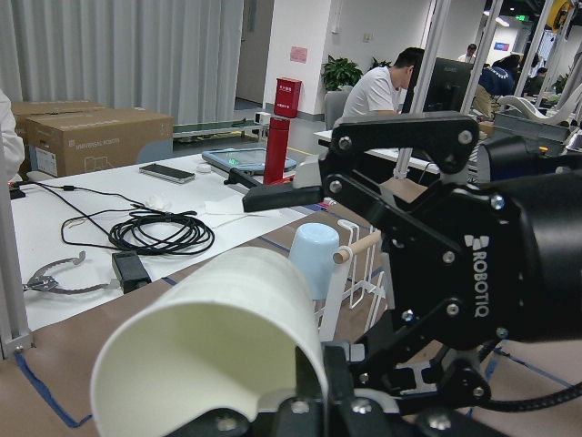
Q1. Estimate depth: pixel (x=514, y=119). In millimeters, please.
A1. 2228mm

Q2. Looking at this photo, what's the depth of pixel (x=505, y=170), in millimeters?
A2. 228mm

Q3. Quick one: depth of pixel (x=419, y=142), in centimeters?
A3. 17.2cm

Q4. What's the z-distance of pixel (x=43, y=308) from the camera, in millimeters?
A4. 688mm

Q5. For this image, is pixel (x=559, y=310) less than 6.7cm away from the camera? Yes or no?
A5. No

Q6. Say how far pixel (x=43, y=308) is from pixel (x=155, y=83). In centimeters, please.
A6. 362.6cm

